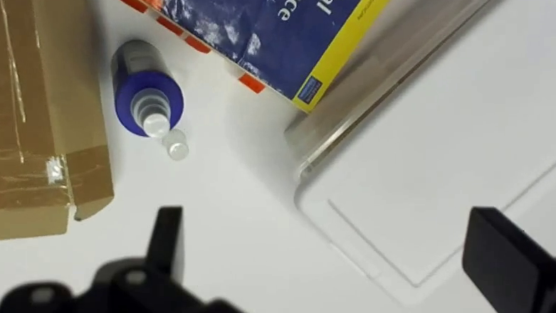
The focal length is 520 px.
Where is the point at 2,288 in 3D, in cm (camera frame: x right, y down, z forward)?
(-30.1, 14.5, 54.1)

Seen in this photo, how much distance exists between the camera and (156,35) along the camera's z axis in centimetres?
49.6

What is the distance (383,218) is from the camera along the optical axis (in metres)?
0.50

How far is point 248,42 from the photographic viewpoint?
0.48m

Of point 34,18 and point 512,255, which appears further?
point 34,18

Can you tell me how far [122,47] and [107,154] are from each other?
10.2cm

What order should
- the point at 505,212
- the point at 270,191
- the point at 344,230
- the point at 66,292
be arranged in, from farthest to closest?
the point at 270,191
the point at 505,212
the point at 344,230
the point at 66,292

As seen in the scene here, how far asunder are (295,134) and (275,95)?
4.7cm

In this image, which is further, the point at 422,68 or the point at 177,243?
the point at 422,68

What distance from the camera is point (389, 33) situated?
0.56 metres

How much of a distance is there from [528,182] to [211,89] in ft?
1.06

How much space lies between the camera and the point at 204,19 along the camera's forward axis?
0.46m

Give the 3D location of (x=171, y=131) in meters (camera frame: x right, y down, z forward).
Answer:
(-0.111, -0.026, 0.533)

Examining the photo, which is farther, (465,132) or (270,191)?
(270,191)

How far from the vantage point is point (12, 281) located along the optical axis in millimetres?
542

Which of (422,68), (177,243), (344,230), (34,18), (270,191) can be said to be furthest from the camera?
(270,191)

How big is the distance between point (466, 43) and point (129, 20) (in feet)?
0.98

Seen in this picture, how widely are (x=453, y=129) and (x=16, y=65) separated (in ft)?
1.25

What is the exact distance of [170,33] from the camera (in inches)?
19.66

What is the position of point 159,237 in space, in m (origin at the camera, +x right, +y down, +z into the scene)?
(-0.031, 0.021, 0.134)

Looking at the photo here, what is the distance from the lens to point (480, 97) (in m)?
0.48

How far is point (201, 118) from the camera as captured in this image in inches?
21.44

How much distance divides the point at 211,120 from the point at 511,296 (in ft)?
1.42
